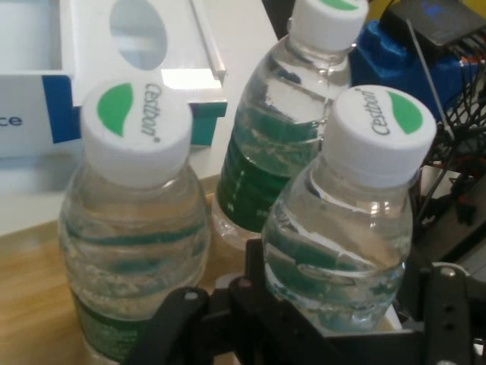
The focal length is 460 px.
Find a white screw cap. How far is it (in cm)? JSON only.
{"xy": [135, 121], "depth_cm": 13.2}
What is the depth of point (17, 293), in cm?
28.2
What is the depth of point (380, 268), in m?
0.153
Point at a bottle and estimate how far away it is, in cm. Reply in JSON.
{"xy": [134, 220], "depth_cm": 15.0}
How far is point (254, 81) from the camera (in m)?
0.241
